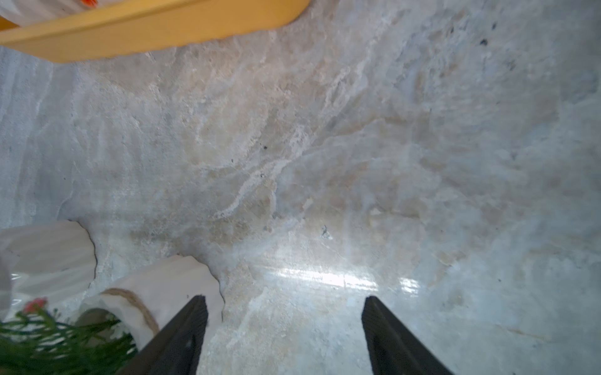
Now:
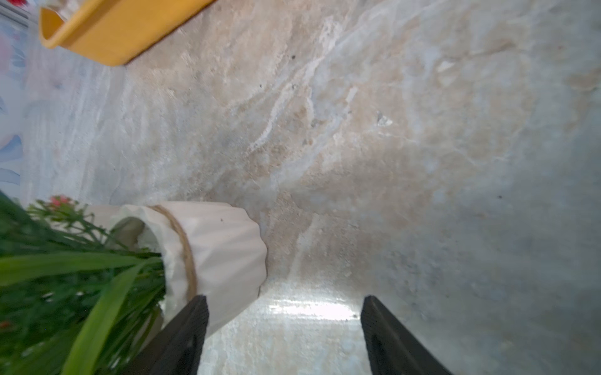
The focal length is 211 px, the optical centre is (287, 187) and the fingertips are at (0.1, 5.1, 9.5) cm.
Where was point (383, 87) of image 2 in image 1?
[332, 209]
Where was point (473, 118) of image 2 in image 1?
[383, 257]
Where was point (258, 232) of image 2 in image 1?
[217, 288]
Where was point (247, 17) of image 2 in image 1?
[226, 81]
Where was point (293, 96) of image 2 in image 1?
[260, 184]
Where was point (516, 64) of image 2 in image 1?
[416, 231]
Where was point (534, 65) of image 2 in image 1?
[425, 236]
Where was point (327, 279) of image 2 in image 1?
[268, 335]
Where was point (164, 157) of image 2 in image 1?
[127, 189]
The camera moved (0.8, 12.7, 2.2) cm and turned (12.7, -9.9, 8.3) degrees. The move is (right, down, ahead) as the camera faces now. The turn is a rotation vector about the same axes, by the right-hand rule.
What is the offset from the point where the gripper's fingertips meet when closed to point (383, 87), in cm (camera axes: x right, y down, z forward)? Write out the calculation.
In image 1: (332, 209)
Lens distortion: small
With the camera's turn undone = (332, 209) rotated by (-12.7, 9.9, -8.3) degrees = (382, 250)
Parallax in y = 250 - 87 = 163 px
Pixels from centre = 250 - 187 = 63 px
Depth = (focal length * move down - pixels from centre * move ahead) / parallax = (211 * 12.7 - 63 * 2.2) / 163 = (2679.7 - 138.6) / 163 = 2541.1 / 163 = 15.6 cm
Right of the camera: about 7.1 cm
Down from the camera: about -6.9 cm
Offset = (right, down, depth) - fingertips = (7.1, -6.9, 15.6) - (0.1, 5.1, 9.5) = (7.0, -12.0, 6.1) cm
Would closing now pinch that exact spot? no
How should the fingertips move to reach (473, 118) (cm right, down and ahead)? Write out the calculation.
In image 1: (383, 257)
Lens distortion: small
With the camera's turn undone = (383, 257) rotated by (-12.7, 9.9, -8.3) degrees = (461, 304)
Parallax in y = 304 - 118 = 186 px
Pixels from centre = 304 - 187 = 117 px
Depth = (focal length * move down - pixels from centre * move ahead) / parallax = (211 * 12.7 - 117 * 2.2) / 186 = (2679.7 - 257.4) / 186 = 2422.3 / 186 = 13.0 cm
Right of the camera: about 11.5 cm
Down from the camera: about -4.0 cm
Offset = (right, down, depth) - fingertips = (11.5, -4.0, 13.0) - (0.1, 5.1, 9.5) = (11.4, -9.1, 3.5) cm
Would closing now pinch that exact spot? no
